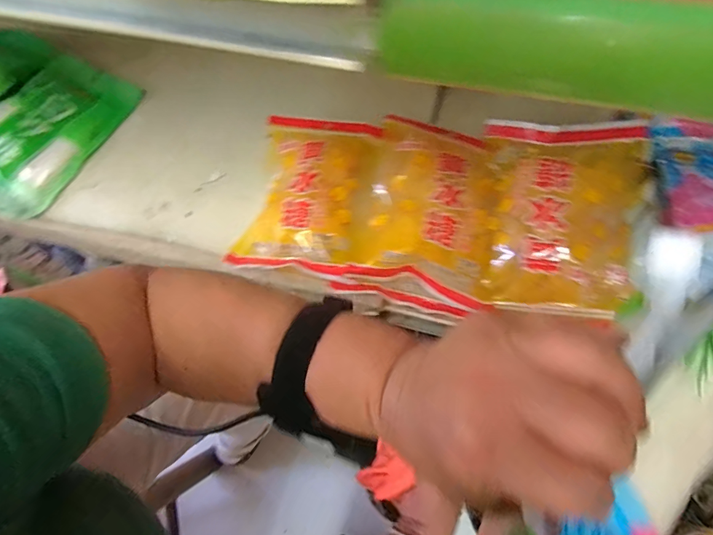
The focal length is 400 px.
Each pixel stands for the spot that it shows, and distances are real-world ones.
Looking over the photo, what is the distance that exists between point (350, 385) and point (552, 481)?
9.8 cm

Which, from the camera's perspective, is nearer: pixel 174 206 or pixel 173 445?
pixel 173 445

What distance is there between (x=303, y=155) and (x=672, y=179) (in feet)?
1.319

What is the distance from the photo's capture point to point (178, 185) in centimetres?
52.2

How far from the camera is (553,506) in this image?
138mm

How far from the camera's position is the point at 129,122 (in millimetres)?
564

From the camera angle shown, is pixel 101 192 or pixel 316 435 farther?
pixel 101 192

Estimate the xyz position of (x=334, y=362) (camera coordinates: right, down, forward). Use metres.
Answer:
(-0.011, 0.049, 0.211)

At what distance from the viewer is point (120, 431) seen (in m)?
0.414

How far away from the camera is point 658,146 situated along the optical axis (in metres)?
0.423

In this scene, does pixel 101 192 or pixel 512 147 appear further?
pixel 101 192

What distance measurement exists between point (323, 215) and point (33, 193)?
39.9 centimetres

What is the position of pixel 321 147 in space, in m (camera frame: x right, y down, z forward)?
(-0.040, -0.141, 0.458)

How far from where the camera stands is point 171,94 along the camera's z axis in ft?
1.904

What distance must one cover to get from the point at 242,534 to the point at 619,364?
2.902ft

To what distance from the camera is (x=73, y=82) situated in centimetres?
55.9

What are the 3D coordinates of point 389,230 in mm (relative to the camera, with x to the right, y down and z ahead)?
(33, -37, 380)

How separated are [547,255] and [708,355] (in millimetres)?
186

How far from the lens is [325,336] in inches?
8.66

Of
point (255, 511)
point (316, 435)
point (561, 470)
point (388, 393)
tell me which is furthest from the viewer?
point (255, 511)

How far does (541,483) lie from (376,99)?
0.524m

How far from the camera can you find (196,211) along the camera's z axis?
1.677 ft

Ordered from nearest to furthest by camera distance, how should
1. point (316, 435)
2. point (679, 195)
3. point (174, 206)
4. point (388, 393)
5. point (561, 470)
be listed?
point (561, 470), point (388, 393), point (316, 435), point (679, 195), point (174, 206)
